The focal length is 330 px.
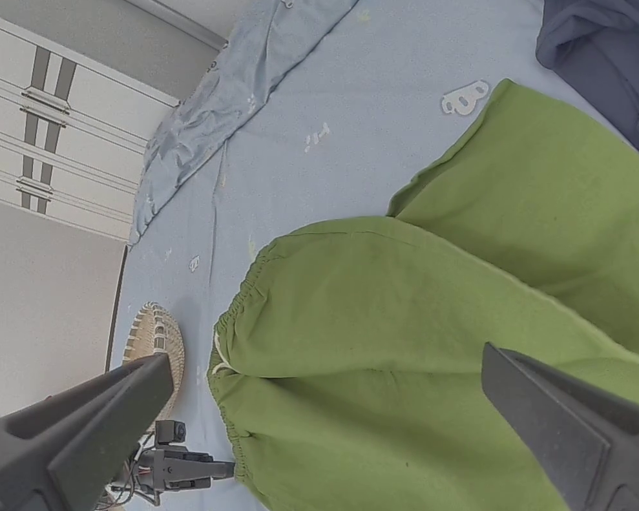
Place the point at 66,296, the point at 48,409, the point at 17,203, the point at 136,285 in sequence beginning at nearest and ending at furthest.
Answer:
the point at 48,409
the point at 136,285
the point at 17,203
the point at 66,296

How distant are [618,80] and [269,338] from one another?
1.300 feet

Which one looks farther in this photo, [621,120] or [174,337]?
[174,337]

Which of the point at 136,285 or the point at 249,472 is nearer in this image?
the point at 249,472

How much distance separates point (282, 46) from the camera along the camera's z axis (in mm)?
558

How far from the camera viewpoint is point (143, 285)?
0.996 m

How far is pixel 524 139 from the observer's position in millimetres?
224

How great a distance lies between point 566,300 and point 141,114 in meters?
1.603

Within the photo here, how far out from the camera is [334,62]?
0.472 m

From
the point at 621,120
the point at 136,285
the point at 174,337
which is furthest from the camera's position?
the point at 136,285

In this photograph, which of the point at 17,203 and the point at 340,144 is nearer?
the point at 340,144

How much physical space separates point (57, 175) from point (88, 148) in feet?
1.237

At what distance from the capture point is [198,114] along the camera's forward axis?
769 millimetres

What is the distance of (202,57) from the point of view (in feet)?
4.629

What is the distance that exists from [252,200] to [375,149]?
0.267 meters

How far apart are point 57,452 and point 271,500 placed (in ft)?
1.227

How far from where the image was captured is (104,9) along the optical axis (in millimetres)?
1077

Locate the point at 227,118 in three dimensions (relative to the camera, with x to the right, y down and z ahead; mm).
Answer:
(-214, -310, 710)

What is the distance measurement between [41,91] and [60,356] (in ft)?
7.653

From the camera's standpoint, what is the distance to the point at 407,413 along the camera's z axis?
0.254 metres

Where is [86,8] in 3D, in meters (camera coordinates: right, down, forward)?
(-1.038, -1.028, 1.010)

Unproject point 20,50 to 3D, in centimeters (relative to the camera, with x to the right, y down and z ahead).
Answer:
(-120.2, -74.9, 87.6)

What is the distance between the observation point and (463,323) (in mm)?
233
